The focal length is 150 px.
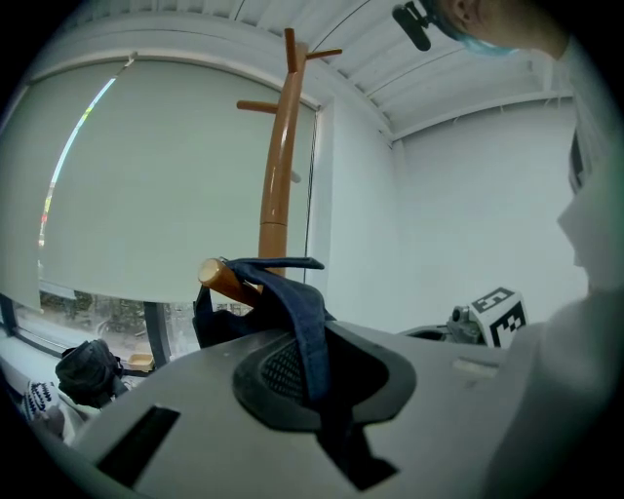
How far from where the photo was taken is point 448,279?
1023mm

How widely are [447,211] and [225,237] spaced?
175.7 centimetres

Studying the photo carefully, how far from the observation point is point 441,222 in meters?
1.104

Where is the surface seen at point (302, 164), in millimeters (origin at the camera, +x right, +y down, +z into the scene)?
(-78, -618, 1002)

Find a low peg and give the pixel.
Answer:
(222, 279)

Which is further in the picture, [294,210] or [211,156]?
[294,210]

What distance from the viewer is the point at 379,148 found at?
4.181 feet

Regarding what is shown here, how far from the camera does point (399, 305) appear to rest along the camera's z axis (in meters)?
1.340

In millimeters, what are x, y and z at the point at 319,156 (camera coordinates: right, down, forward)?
(45, -696, 1017)

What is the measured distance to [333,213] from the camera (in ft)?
2.841

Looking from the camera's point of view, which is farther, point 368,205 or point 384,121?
point 384,121

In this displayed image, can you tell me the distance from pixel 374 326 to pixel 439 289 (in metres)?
0.682

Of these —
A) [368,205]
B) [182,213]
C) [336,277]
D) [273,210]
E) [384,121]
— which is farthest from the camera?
[384,121]

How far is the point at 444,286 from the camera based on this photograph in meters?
1.041

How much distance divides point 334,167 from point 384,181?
0.665 meters

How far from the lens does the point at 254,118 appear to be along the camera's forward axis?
774 mm

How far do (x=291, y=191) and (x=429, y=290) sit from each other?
147.4 centimetres

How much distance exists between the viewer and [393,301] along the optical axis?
1.301 meters
